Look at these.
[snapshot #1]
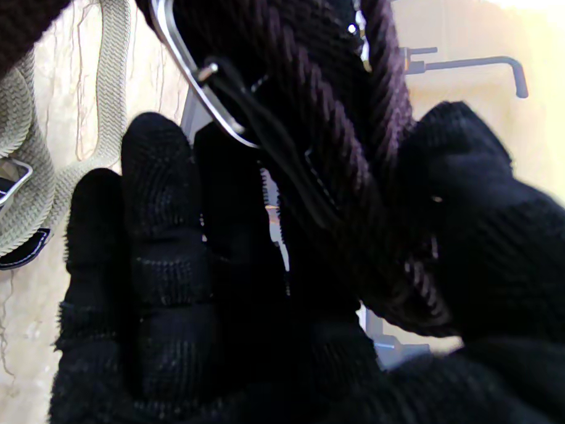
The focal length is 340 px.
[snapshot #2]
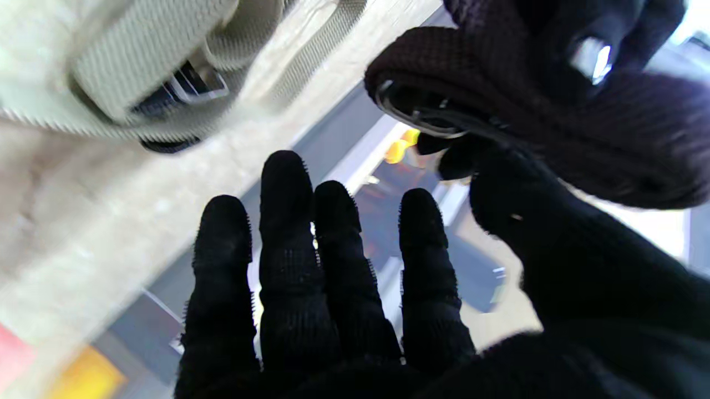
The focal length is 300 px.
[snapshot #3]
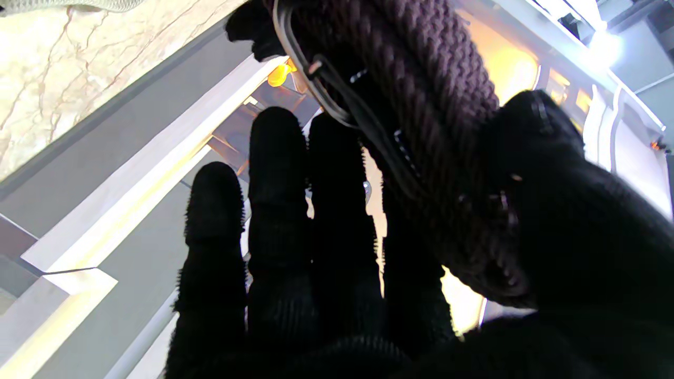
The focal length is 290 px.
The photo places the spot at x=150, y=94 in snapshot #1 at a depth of 43.3cm.
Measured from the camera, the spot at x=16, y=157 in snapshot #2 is 16.7cm away.
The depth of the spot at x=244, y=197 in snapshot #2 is 45.8cm.
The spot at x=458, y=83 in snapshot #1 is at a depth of 43.3cm.
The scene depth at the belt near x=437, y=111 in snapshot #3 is 8.4cm.
